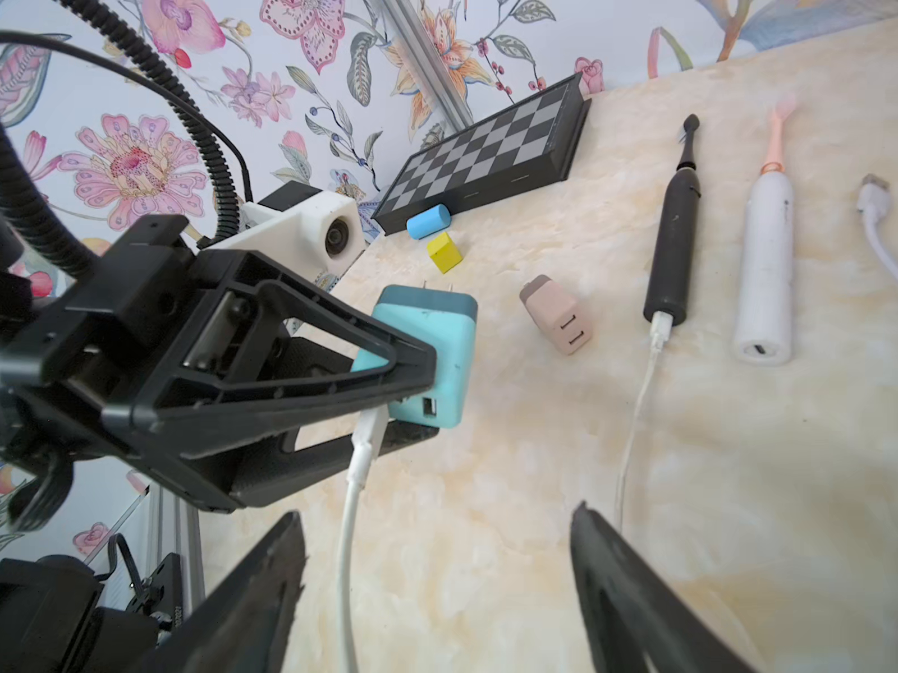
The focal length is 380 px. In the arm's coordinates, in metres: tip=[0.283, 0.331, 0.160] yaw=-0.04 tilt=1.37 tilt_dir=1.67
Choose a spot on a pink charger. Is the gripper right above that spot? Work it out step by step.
Pink charger: at (554, 309)
Spot straight below the gripper: (614, 656)
Gap right in the image ≈ 0.029 m (measured parallel to the ground, though from here the point appears left of the landing spot)
Gap up in the image ≈ 0.169 m
Image right, in the arm's axes = (cos(yaw), sin(yaw)) = (cos(-0.04), sin(-0.04)) = (0.999, -0.040)
Image up, in the arm's axes = (-sin(yaw), cos(yaw)) = (0.040, 0.999)
Move = gap right × image right + gap up × image up = 0.029 × (0.999, -0.040) + 0.169 × (0.040, 0.999) = (0.036, 0.168) m
New position = tip + move = (0.283, 0.331) + (0.036, 0.168) = (0.319, 0.499) m
Length of the move = √(0.036² + 0.168²) = 0.172 m
Lined up (within 0.02 m)? 0.172 ≥ 0.02, so no
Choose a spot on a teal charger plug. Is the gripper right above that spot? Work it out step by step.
Teal charger plug: at (435, 316)
Spot straight below the gripper: (614, 656)
Gap right in the image ≈ 0.003 m
Gap up in the image ≈ 0.068 m
Image right, in the arm's axes = (cos(yaw), sin(yaw)) = (cos(-0.04), sin(-0.04)) = (0.999, -0.040)
Image up, in the arm's axes = (-sin(yaw), cos(yaw)) = (0.040, 0.999)
Move = gap right × image right + gap up × image up = 0.003 × (0.999, -0.040) + 0.068 × (0.040, 0.999) = (0.006, 0.068) m
New position = tip + move = (0.283, 0.331) + (0.006, 0.068) = (0.289, 0.399) m
Length of the move = √(0.006² + 0.068²) = 0.068 m
Lined up (within 0.02 m)? 0.068 ≥ 0.02, so no
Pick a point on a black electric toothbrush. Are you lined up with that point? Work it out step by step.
Black electric toothbrush: at (670, 272)
Spot straight below the gripper: (614, 656)
Gap right in the image ≈ 0.105 m
Gap up in the image ≈ 0.174 m
Image right, in the arm's axes = (cos(yaw), sin(yaw)) = (cos(-0.04), sin(-0.04)) = (0.999, -0.040)
Image up, in the arm's axes = (-sin(yaw), cos(yaw)) = (0.040, 0.999)
Move = gap right × image right + gap up × image up = 0.105 × (0.999, -0.040) + 0.174 × (0.040, 0.999) = (0.112, 0.170) m
New position = tip + move = (0.283, 0.331) + (0.112, 0.170) = (0.395, 0.501) m
Length of the move = √(0.112² + 0.170²) = 0.204 m
Lined up (within 0.02 m)? 0.204 ≥ 0.02, so no
